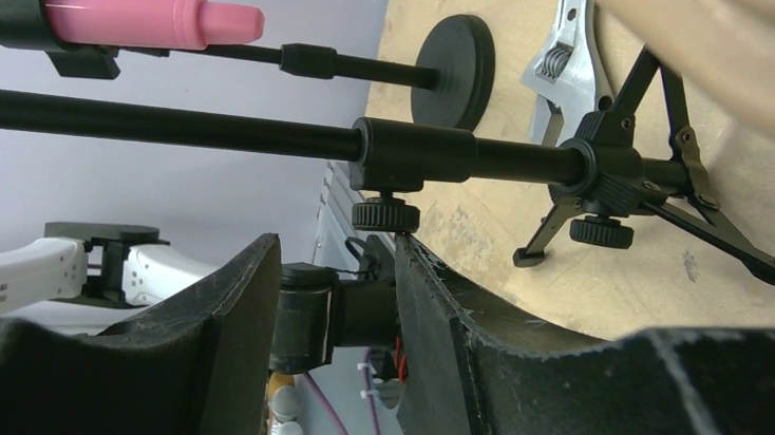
How far must I translate sideways so my jaws align with the pink microphone in m?

left by 0.132 metres

The silver wrench: how far in front of the fingers, along the direction the hand points in m?

0.136 metres

From this vantage point, how far off is the pink microphone in m?

0.261 metres

Tell me whether the silver wrench is left or right of the end effector.

right

